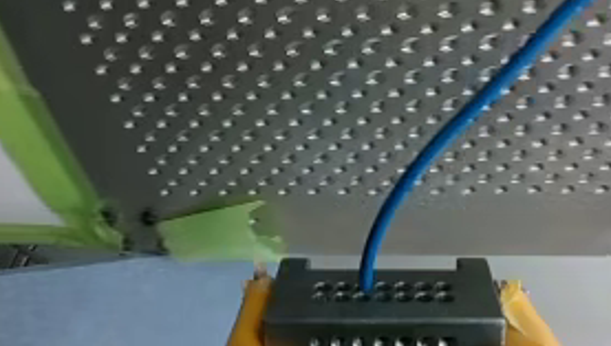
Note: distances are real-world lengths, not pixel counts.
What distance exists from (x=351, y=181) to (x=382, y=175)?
22 millimetres

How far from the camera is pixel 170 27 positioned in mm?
357

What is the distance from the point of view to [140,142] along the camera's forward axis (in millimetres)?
424

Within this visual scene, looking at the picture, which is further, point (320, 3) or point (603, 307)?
point (603, 307)

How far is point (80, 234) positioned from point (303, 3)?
27.0 centimetres

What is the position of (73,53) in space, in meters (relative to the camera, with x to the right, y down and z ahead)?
(-0.125, -0.064, 0.380)

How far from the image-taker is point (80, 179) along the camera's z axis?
0.458 m

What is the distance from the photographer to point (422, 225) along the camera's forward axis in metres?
0.443

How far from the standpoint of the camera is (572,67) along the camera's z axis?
1.118ft

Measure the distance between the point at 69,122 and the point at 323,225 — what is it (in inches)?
6.75

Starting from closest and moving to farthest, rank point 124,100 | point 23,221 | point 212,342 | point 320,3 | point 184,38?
point 320,3, point 184,38, point 124,100, point 23,221, point 212,342

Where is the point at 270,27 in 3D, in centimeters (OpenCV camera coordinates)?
(-1.8, -7.4, 34.7)

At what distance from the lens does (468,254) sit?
0.459 metres

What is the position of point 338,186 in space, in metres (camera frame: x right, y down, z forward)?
(0.021, 0.008, 0.426)

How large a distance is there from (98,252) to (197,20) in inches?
9.57

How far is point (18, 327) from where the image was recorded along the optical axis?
21.49 inches

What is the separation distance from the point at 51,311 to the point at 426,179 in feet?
1.047

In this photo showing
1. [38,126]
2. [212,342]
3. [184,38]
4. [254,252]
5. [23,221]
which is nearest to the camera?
[184,38]

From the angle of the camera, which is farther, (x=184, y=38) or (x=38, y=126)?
(x=38, y=126)

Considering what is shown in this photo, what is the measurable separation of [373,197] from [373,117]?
6.9 cm

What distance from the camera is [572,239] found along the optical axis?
0.431 meters

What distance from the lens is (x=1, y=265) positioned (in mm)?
1146

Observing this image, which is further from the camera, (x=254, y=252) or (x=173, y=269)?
(x=173, y=269)
